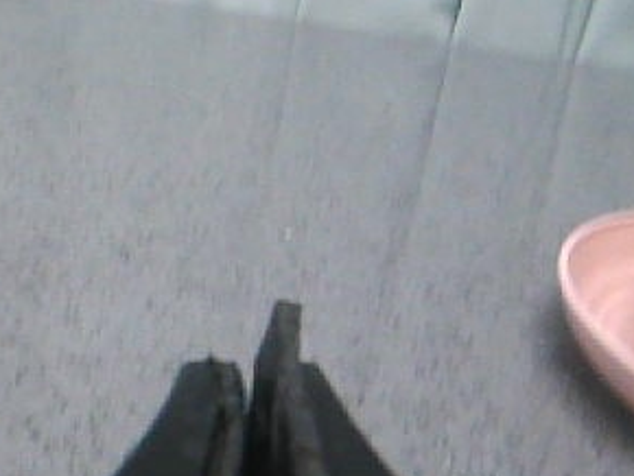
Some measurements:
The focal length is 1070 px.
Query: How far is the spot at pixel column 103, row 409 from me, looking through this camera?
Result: 28.9 cm.
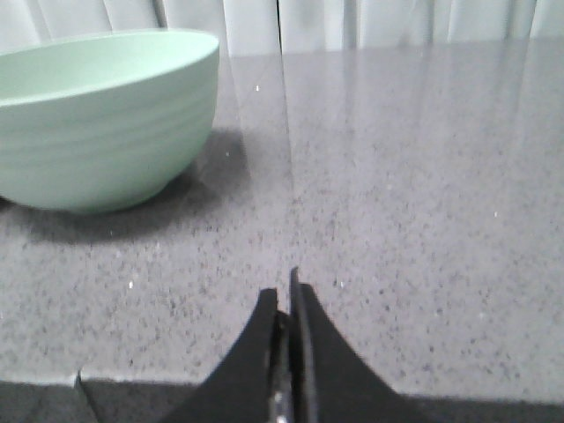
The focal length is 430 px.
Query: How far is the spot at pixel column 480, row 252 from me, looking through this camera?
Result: 23.8 cm.
